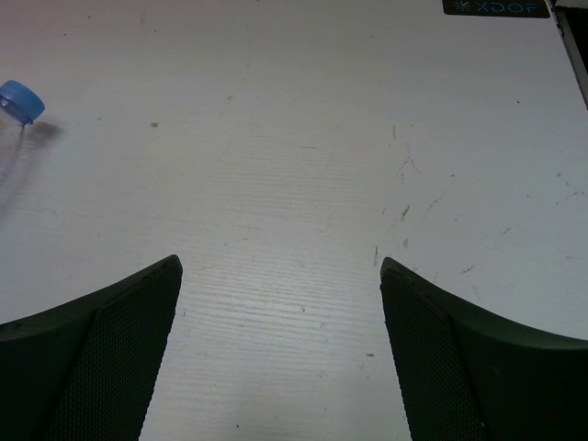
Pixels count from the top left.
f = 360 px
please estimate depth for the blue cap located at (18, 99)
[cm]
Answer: ~29.1 centimeters
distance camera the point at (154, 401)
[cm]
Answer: ~22.2 centimeters
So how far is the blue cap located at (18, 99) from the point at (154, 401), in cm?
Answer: ~26.4 centimeters
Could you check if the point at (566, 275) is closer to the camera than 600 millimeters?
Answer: yes
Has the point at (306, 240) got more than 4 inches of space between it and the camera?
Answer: yes
